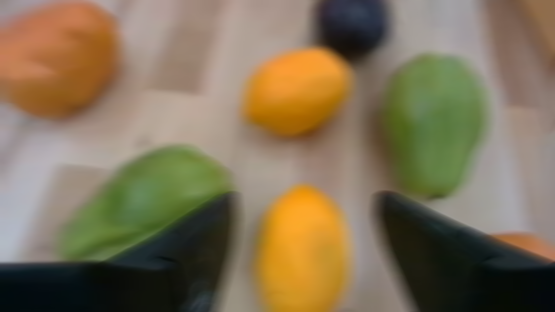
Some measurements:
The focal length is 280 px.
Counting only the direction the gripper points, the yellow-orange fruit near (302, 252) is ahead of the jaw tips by 2.5cm.
